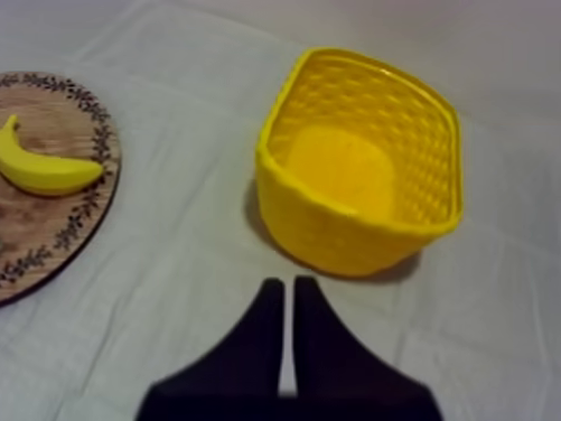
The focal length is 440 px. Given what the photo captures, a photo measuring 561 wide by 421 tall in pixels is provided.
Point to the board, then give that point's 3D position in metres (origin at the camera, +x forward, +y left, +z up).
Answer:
(63, 218), at (0.358, 0.196, -0.007)

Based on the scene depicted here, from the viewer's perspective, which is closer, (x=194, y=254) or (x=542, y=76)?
(x=194, y=254)

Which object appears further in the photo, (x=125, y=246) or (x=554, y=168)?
(x=554, y=168)

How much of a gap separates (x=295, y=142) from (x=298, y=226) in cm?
15.7

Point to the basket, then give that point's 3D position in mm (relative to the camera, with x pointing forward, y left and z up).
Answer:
(332, 235), at (338, -40, -20)

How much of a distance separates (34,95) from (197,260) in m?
0.282

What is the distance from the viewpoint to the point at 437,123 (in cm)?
44.2

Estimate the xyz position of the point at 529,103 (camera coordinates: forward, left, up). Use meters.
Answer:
(0.568, -0.375, 0.164)

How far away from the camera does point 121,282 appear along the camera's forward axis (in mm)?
349

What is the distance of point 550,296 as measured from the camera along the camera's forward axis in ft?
1.474

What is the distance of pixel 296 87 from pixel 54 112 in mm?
268

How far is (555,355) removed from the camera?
40.1cm

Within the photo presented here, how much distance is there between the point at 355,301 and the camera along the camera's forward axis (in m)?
0.390

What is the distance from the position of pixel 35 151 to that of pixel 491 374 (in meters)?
0.516

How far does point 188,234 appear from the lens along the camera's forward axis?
1.281 feet

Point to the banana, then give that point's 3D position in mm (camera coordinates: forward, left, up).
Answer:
(38, 169), at (347, 218, 37)

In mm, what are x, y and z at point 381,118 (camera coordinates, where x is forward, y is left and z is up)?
(482, -115, 106)

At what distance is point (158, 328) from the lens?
0.335 m

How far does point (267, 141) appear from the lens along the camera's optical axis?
332 millimetres

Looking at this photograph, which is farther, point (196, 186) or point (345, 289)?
point (196, 186)
